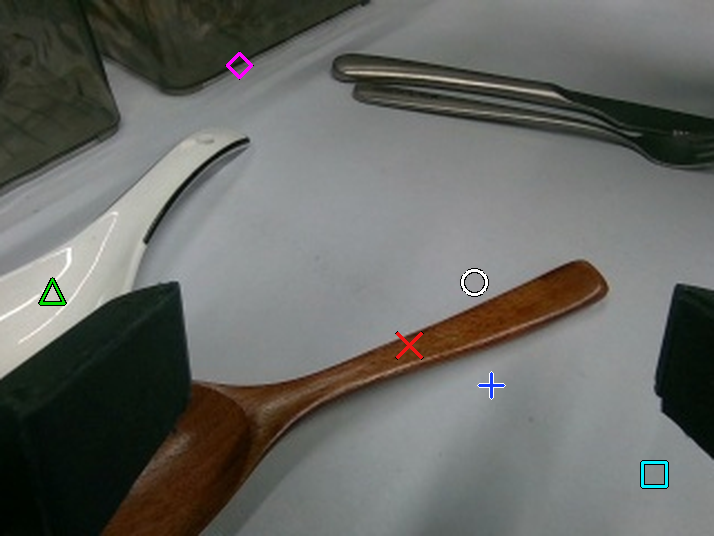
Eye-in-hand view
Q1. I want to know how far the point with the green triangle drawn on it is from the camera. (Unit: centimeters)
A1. Estimated at 13.4 cm.

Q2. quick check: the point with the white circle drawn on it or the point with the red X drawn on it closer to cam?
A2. The point with the red X drawn on it, by the look of it.

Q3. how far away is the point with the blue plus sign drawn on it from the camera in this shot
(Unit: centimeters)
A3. About 13.9 cm.

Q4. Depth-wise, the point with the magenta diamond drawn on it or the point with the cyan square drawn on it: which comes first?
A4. The point with the cyan square drawn on it, it seems.

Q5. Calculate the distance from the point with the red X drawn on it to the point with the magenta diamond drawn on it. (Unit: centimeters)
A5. It's about 16.4 cm.

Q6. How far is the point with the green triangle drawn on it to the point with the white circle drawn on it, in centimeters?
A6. Roughly 12.5 cm in a straight line.

